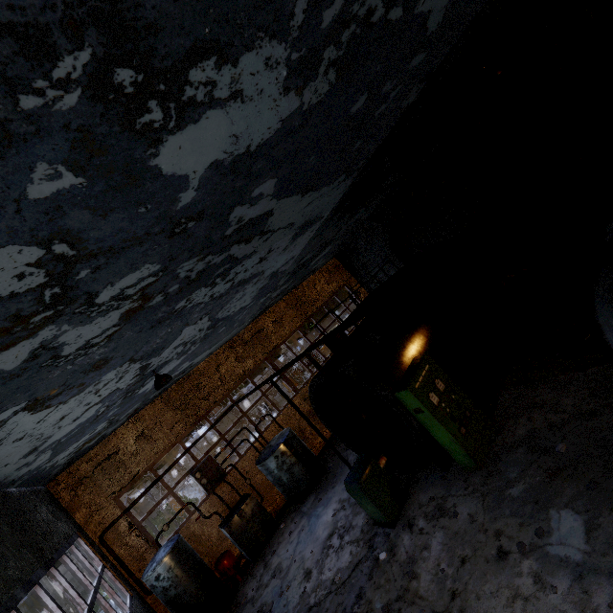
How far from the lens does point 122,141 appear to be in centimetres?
211

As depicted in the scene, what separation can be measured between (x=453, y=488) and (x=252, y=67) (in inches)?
335

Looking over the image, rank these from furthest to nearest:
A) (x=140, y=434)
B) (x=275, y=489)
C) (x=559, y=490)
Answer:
(x=275, y=489), (x=140, y=434), (x=559, y=490)

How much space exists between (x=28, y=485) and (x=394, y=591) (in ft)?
30.9

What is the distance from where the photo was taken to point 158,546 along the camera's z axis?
407 inches

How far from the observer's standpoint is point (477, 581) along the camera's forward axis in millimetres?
5094

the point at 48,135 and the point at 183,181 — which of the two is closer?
the point at 48,135

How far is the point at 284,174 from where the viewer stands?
177 inches

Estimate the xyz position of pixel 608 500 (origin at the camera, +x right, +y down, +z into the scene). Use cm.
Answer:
(459, 294, 465)

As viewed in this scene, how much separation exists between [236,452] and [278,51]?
13.8m

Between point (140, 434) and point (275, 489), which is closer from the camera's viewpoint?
point (140, 434)

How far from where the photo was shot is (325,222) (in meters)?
9.47

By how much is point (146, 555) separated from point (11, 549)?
7.03 metres

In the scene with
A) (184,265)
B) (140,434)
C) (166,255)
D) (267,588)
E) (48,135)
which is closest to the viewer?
(48,135)

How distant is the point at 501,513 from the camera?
571 centimetres

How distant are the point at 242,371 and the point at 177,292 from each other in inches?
405

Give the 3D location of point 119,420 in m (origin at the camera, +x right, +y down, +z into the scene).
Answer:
(-6.32, 3.83, 10.35)

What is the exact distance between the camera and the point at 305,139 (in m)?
4.09

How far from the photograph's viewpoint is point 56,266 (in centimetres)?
260

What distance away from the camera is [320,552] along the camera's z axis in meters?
8.70

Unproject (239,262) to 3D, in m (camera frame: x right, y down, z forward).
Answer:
(-1.37, -0.90, 6.31)

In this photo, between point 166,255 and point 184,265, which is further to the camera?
point 184,265

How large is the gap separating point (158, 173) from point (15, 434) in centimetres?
506
